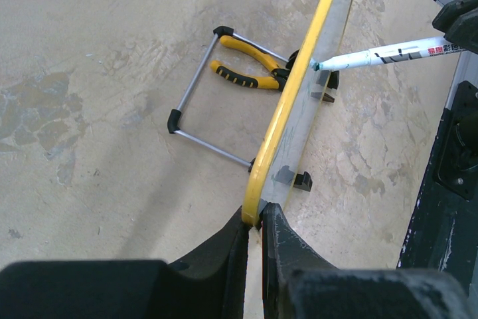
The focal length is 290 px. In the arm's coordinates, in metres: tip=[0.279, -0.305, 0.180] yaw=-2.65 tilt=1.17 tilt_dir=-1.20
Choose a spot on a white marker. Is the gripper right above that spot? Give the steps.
White marker: at (432, 46)
Going straight down, the gripper lands at: (222, 230)
Gap right in the picture ≈ 0.085 m
Gap up in the picture ≈ 0.086 m
Picture right, in the arm's axes = (cos(yaw), sin(yaw)) = (cos(-2.65), sin(-2.65)) = (-0.882, -0.472)
Picture up, in the arm's axes = (-sin(yaw), cos(yaw)) = (0.472, -0.882)
Move = gap right · picture right + gap up · picture up = 0.085 · (-0.882, -0.472) + 0.086 · (0.472, -0.882) = (-0.034, -0.116) m
Target = tip + move = (0.279, -0.305) + (-0.034, -0.116) = (0.245, -0.421) m
Distance to move = √((-0.034)² + (-0.116)²) = 0.121 m
Lined up (within 0.02 m)? 0.121 ≥ 0.02, so no
